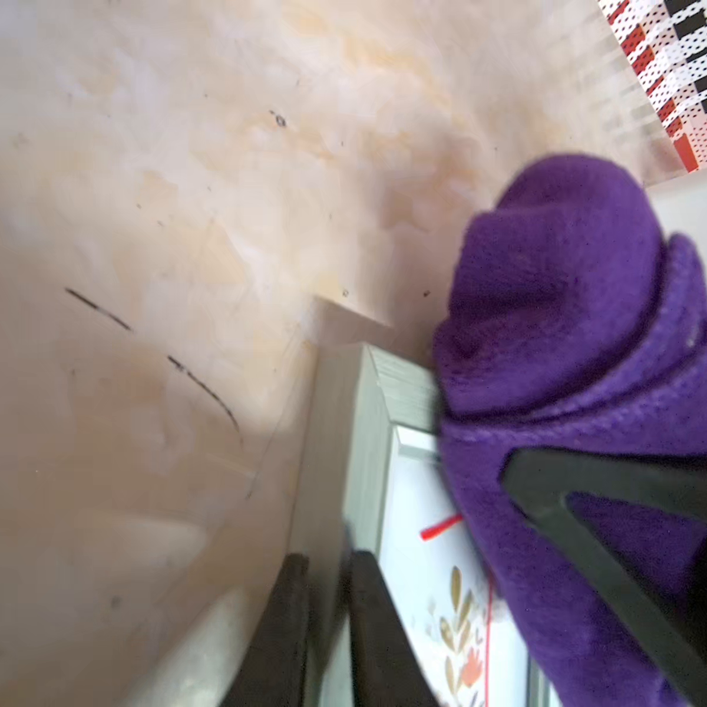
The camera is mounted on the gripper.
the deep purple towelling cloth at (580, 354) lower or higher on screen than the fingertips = higher
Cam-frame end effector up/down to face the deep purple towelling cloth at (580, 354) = up
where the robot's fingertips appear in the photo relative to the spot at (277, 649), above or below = above
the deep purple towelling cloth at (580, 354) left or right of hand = right
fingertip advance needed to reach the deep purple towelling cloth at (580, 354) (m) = 0.020
